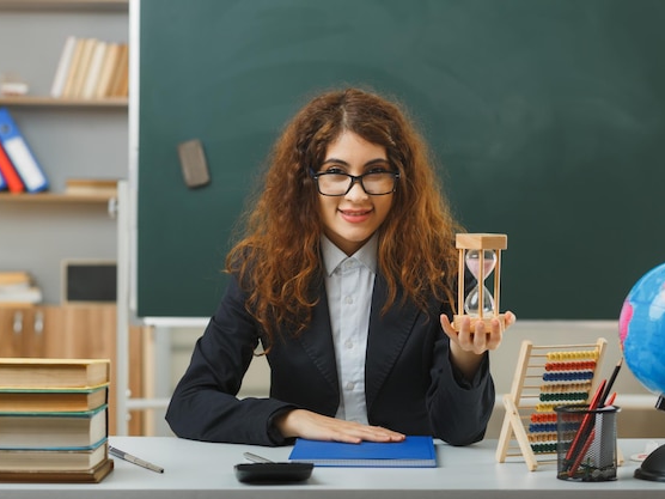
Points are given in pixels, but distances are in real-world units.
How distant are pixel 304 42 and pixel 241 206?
60 centimetres

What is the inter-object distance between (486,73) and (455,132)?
0.22 meters

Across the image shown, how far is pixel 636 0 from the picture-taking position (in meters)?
3.45

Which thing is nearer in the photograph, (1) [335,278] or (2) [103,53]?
(1) [335,278]

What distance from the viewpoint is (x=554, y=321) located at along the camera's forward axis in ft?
11.4

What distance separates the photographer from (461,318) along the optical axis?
5.47 ft

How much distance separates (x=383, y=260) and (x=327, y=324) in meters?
0.19

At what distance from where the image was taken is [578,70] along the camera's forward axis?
11.4 feet

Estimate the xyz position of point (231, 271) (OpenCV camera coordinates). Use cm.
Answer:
(-23, 5, 234)

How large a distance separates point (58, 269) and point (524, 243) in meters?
2.54

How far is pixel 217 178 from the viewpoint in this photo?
3477 millimetres

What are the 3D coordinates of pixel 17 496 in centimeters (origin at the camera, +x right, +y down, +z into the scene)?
(-45, 35, 145)

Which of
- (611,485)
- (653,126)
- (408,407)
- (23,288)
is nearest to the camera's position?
(611,485)

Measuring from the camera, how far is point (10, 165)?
15.7 feet

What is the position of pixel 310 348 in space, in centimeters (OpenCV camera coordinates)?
(-5, 22, 222)

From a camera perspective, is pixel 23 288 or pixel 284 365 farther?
pixel 23 288

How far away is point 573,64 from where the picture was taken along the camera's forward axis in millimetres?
3477

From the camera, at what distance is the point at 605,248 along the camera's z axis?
347cm

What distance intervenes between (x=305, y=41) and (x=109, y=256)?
1.97 m

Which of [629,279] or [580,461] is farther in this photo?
[629,279]

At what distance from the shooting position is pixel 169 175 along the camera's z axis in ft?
11.4

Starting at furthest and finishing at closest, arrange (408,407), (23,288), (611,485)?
(23,288) → (408,407) → (611,485)

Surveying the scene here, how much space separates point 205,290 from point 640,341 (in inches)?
83.6
